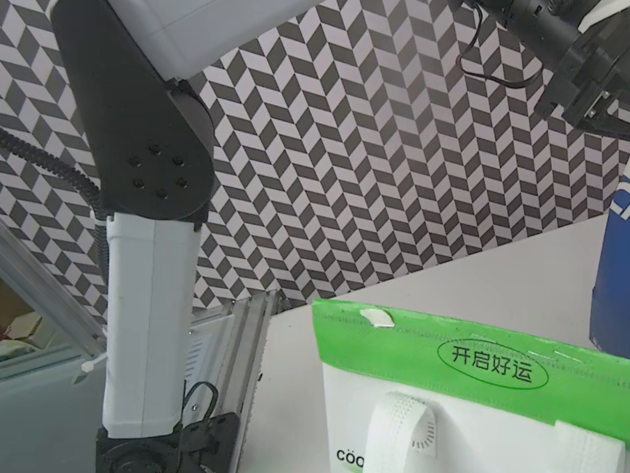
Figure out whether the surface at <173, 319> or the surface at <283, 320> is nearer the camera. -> the surface at <173, 319>
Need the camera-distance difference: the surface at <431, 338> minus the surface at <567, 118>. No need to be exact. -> -0.13 meters
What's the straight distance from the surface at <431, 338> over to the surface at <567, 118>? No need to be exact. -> 0.22 meters
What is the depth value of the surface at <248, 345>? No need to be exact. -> 0.68 meters
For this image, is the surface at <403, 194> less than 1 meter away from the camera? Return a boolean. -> true
